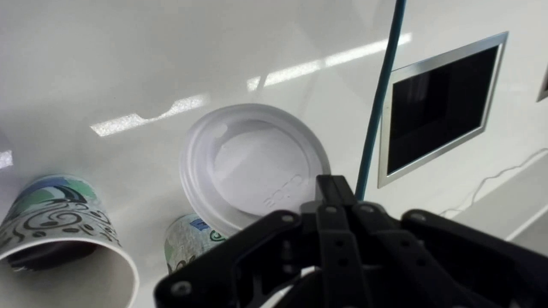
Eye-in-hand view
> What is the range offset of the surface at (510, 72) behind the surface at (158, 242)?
9.3 inches
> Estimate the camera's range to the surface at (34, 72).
9.1 inches
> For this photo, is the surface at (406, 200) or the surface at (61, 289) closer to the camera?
the surface at (61, 289)
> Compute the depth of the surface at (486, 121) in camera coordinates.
23.8 inches
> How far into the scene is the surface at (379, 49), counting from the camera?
15.4 inches
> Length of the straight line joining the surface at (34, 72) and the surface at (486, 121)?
27.2 inches
